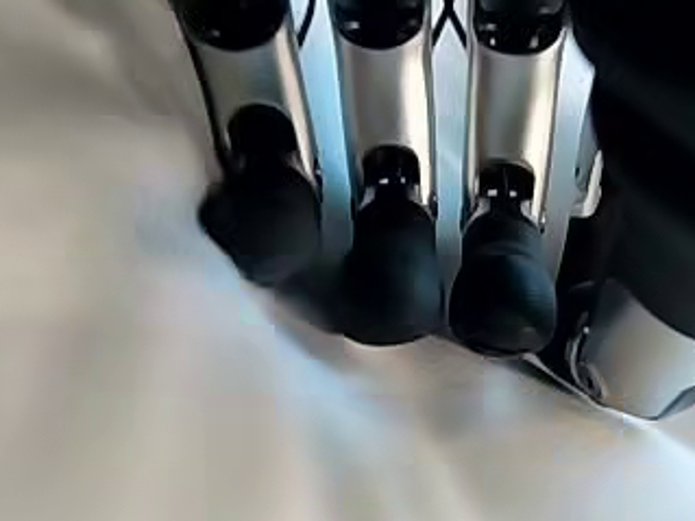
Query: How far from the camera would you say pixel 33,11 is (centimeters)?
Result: 19.8 centimeters
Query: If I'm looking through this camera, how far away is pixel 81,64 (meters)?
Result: 0.193 meters
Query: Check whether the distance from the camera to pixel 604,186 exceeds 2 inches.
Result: yep
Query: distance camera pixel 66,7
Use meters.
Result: 0.201 meters
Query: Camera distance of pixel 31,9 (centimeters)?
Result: 19.9 centimeters
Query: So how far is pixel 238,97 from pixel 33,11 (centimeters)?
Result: 9.0 centimeters
